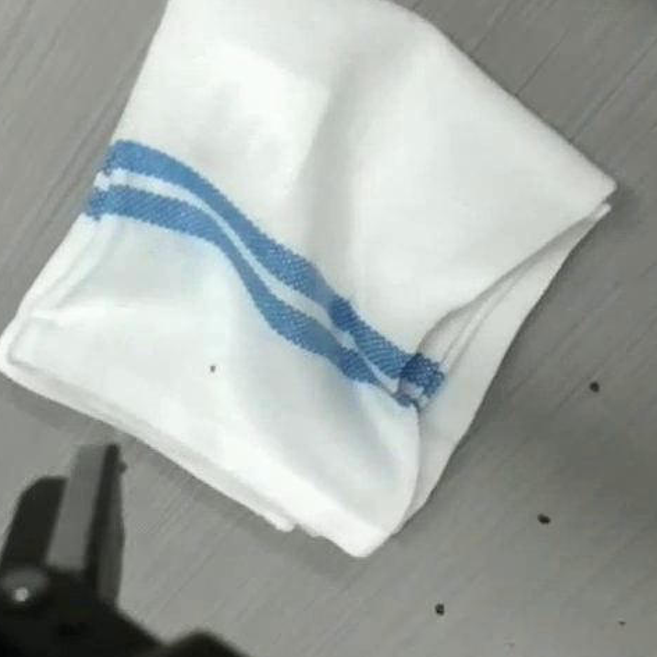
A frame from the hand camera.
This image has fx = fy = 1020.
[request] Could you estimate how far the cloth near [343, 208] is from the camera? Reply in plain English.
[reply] The cloth near [343, 208] sits 0.335 m from the camera.
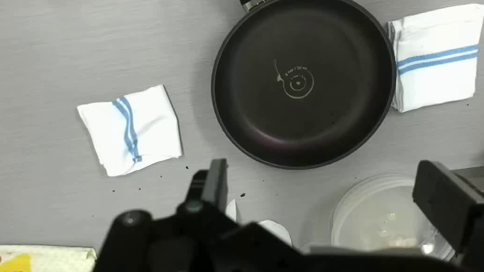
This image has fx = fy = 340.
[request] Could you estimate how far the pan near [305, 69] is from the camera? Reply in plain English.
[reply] The pan near [305, 69] sits 0.620 m from the camera.
